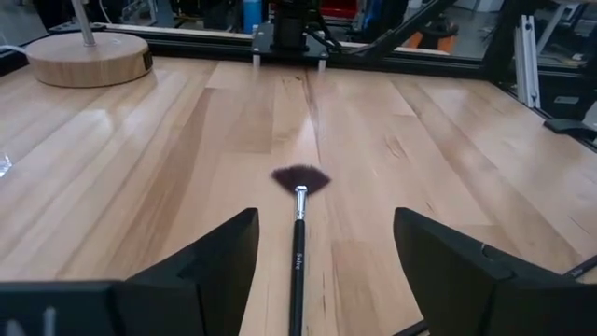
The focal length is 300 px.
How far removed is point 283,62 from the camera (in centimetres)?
49.4

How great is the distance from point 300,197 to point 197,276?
0.594 ft

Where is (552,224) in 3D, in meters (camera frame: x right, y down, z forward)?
(0.205, 0.044, 0.244)

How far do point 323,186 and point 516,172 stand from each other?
0.204 meters

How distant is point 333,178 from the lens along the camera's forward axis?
0.266m

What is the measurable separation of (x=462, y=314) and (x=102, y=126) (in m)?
0.341

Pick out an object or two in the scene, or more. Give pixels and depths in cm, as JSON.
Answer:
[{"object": "fan brush", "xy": [298, 234], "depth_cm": 20.9}]

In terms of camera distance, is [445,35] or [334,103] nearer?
[334,103]

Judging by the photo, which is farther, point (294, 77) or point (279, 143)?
point (294, 77)

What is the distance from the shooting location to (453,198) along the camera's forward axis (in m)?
0.260

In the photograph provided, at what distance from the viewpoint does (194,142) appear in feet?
0.961

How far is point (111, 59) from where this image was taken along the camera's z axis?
367 mm

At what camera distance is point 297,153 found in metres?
0.293

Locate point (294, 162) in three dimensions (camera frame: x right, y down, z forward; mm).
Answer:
(-6, -7, 281)

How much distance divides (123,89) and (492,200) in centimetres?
42.3

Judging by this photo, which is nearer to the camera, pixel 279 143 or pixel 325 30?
pixel 279 143

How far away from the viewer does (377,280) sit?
0.188 m

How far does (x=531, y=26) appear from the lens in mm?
468
